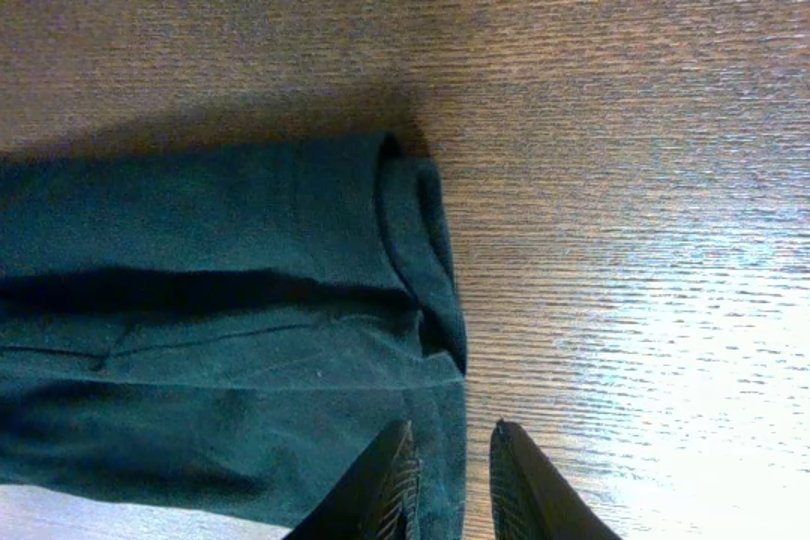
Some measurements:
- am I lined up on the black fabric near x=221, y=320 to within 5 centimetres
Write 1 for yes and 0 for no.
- 0
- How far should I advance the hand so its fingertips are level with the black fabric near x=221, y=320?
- 5.6 centimetres.
